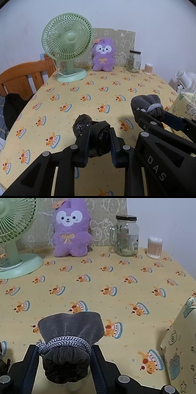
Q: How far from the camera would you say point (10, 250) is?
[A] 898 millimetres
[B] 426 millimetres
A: [B] 426 millimetres
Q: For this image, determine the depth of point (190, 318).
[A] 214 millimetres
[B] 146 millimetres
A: [B] 146 millimetres
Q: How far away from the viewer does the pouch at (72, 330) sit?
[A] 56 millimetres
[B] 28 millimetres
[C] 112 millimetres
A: [C] 112 millimetres
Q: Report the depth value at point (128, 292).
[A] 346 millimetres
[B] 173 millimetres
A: [A] 346 millimetres
